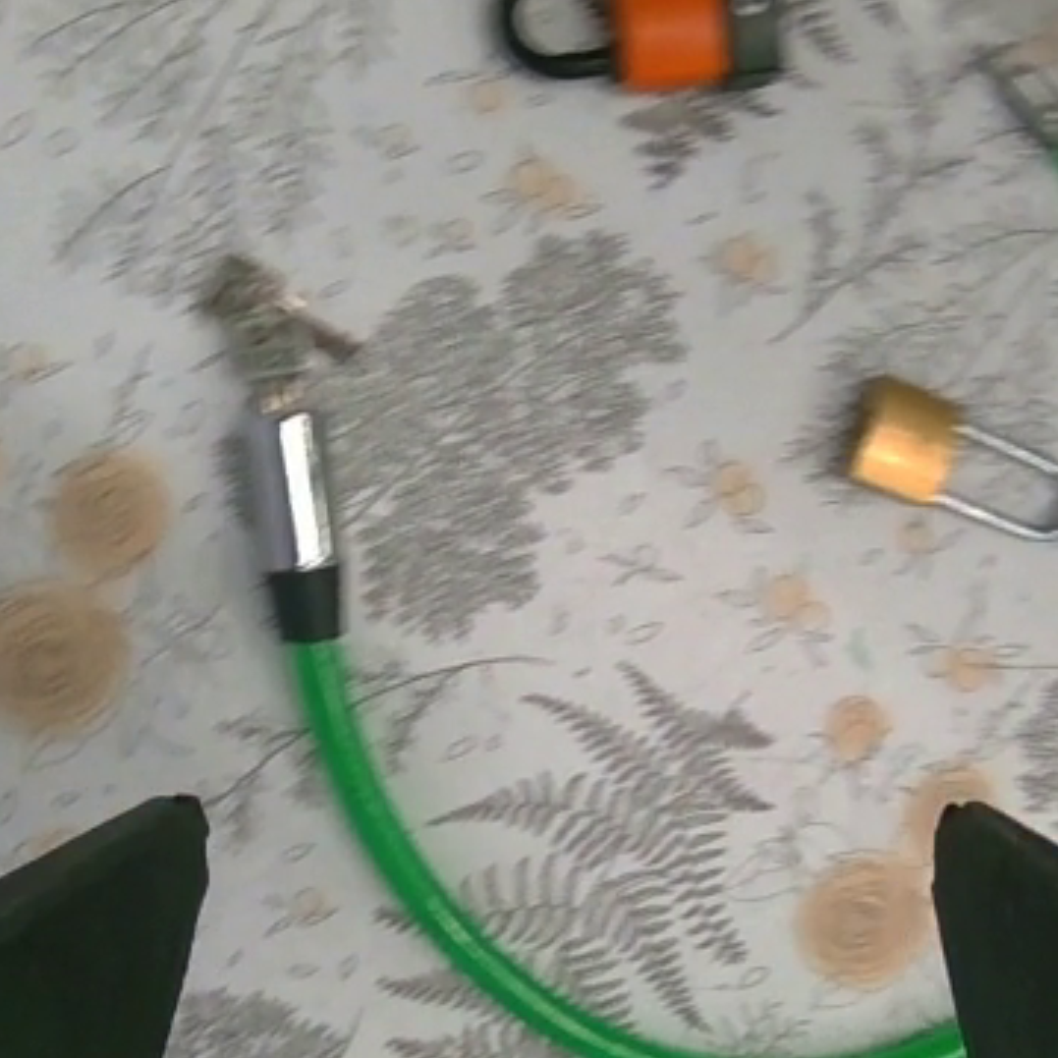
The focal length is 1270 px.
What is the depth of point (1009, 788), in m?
0.376
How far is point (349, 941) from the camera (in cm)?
34.7
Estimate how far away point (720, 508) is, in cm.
35.3
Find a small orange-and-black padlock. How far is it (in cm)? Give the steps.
Position in the image: (679, 13)
Endpoints: (499, 14), (782, 14)
Apparent size = 782 - 499 = 283 px
True size ~ 7.2 cm
Distance from the camera = focal length * true size / apparent size = 1270 * 7.2 / 283 = 32.3 cm
